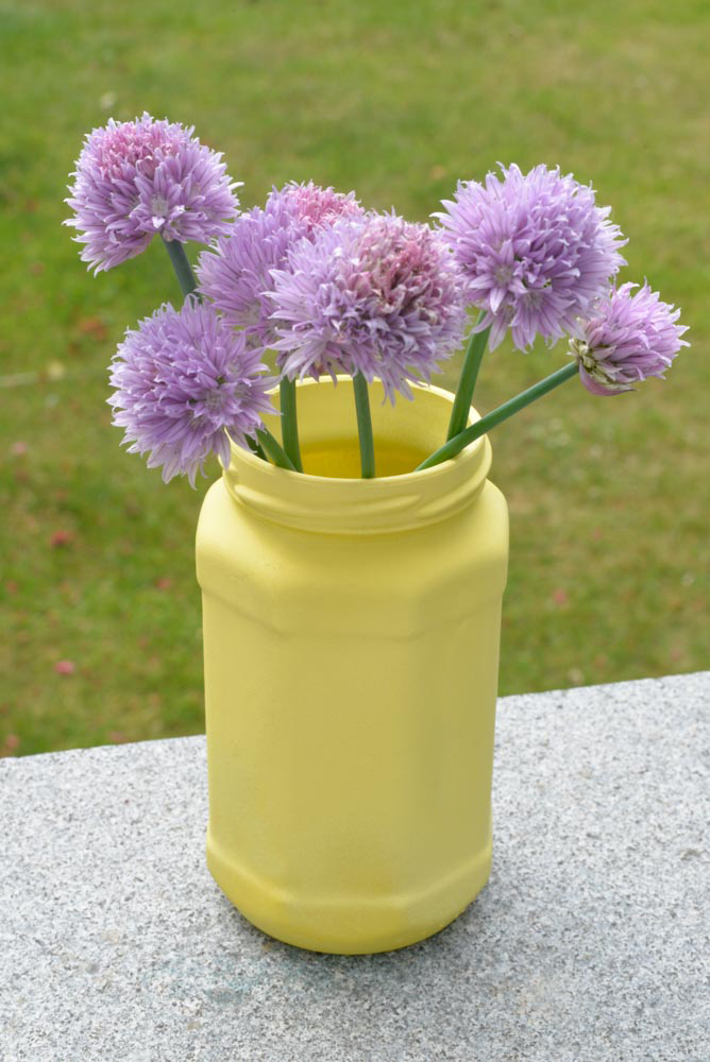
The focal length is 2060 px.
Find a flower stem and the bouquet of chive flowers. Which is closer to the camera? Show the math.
Flower stem: at (500, 414), depth ~ 51.2 cm
Bouquet of chive flowers: at (347, 296), depth ~ 45.8 cm
Comparison: 45.8 < 51.2
Closer to the camera: bouquet of chive flowers
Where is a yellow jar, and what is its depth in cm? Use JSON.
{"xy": [354, 674], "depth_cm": 52.8}
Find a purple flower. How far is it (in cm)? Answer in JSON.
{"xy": [369, 303], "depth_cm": 45.9}
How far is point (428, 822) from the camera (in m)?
0.555
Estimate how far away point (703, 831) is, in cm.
61.8
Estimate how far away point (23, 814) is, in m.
0.625
